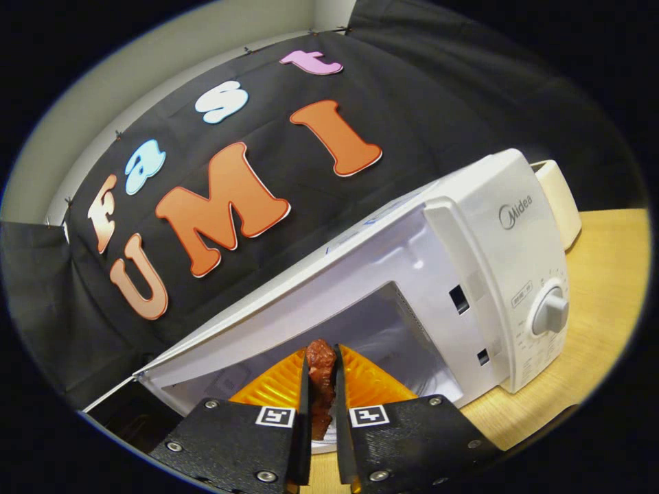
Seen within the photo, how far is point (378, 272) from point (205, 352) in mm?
141

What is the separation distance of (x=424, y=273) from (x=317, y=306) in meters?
0.07

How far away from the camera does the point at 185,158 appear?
1.727 ft

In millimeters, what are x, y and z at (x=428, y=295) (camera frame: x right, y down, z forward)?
(63, 34, 125)

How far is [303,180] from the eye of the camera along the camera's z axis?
545 mm

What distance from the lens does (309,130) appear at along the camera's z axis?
1.760 feet

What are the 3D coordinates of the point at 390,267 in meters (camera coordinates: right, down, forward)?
(0.036, 0.014, 0.123)

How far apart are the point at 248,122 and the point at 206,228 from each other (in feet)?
1.28

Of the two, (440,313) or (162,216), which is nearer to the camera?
(440,313)

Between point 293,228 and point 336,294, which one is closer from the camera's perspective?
point 336,294

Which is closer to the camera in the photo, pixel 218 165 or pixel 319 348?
pixel 319 348

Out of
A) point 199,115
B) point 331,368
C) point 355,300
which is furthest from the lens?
point 199,115

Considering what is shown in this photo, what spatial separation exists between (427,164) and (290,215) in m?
0.43

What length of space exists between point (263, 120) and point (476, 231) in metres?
0.67

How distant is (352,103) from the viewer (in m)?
0.53

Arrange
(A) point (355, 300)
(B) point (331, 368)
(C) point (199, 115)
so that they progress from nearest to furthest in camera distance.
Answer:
(B) point (331, 368) → (A) point (355, 300) → (C) point (199, 115)

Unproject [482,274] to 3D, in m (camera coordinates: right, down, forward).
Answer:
(0.085, 0.016, 0.097)

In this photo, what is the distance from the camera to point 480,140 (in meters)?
0.53

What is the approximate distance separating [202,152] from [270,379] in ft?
2.30

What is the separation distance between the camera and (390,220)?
122mm

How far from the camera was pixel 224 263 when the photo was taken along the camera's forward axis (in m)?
0.55

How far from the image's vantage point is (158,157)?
1.705 feet

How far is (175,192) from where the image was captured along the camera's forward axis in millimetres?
530
